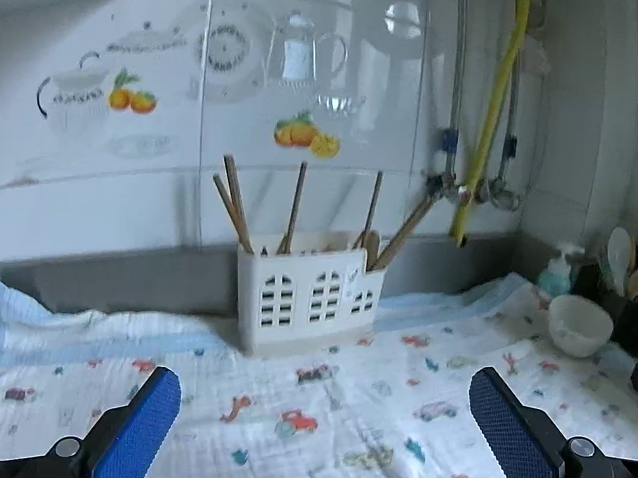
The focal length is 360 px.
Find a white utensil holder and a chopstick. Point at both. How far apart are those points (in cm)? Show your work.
White utensil holder: pixel (303, 300), depth ≈ 43.1 cm
Chopstick: pixel (296, 200), depth ≈ 44.7 cm
Offset in the image plane ≈ 12.4 cm
Depth offset = 44.7 - 43.1 = 1.6 cm
Total distance = √(offset in the image plane² + depth offset²) = √(12.4² + 1.6²) = 12.5 cm
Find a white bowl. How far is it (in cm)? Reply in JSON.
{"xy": [579, 337], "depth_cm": 44.4}
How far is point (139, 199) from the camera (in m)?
0.427
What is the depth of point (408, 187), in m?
0.575
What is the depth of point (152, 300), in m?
0.462
